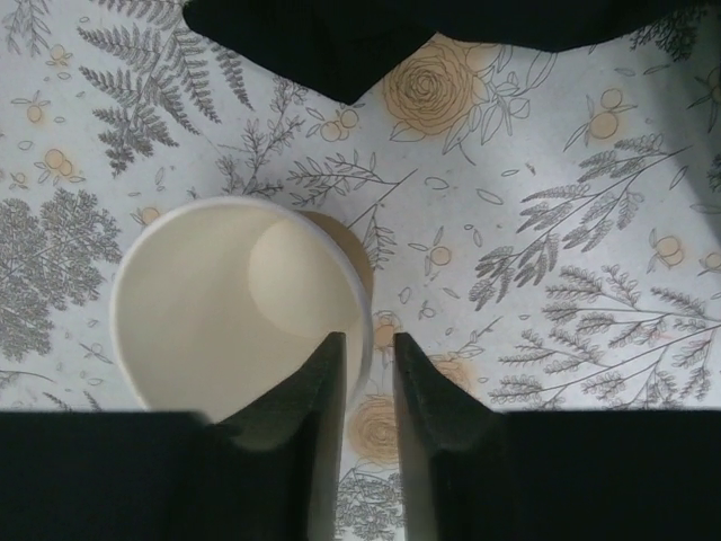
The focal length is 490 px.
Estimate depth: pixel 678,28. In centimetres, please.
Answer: 18.9 cm
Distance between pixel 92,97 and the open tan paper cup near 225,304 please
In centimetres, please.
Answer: 13.1 cm
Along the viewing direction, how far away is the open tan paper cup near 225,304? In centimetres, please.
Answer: 21.2 cm
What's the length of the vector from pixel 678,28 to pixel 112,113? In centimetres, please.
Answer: 25.9 cm
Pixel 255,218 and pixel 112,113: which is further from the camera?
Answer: pixel 112,113
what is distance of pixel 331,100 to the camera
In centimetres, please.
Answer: 22.3 cm
